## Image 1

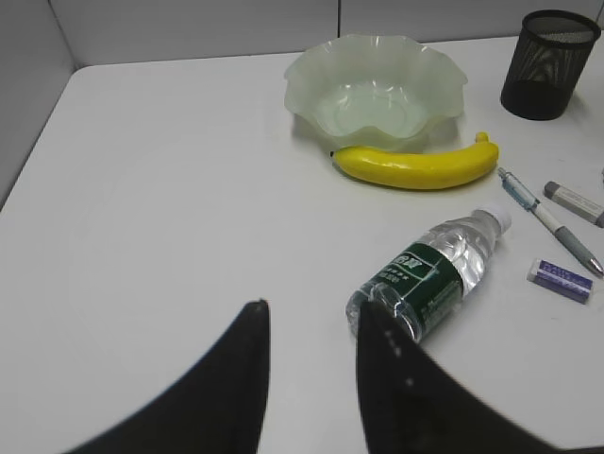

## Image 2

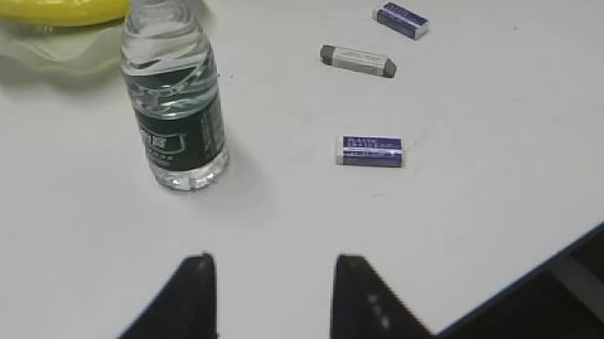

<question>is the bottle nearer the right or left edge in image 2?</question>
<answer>left</answer>
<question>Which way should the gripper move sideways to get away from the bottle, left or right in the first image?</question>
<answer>left</answer>
